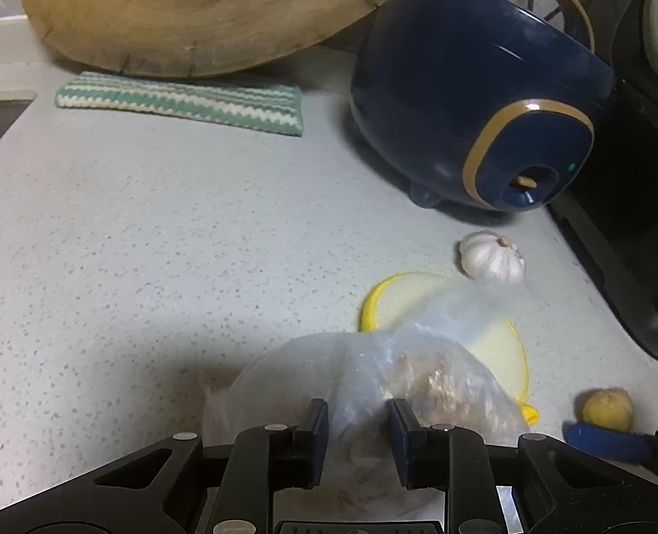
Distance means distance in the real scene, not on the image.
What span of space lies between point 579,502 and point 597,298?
0.377m

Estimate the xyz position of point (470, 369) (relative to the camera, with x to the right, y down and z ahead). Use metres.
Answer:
(0.058, 0.041, 0.160)

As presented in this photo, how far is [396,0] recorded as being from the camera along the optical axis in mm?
283

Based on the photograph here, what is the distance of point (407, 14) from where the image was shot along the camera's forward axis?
0.271 metres

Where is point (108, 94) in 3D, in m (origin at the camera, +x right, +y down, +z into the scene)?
(-0.195, -0.156, 0.310)

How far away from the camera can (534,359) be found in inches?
10.47

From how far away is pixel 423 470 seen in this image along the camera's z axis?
95 millimetres

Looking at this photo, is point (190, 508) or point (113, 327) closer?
point (190, 508)

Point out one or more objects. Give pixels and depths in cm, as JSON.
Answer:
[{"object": "striped cloth", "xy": [177, 103], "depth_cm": 32.8}, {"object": "speckled counter", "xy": [104, 253], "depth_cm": 21.8}]

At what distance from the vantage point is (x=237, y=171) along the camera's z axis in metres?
0.306

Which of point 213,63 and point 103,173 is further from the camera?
point 213,63

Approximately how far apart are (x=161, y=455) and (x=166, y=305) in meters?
0.137

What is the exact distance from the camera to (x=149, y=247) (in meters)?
0.231

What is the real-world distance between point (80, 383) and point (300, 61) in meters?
0.420

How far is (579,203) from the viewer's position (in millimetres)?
384

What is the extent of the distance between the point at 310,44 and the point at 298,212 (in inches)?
7.03

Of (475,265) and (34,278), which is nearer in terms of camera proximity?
(34,278)

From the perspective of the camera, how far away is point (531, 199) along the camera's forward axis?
1.032ft
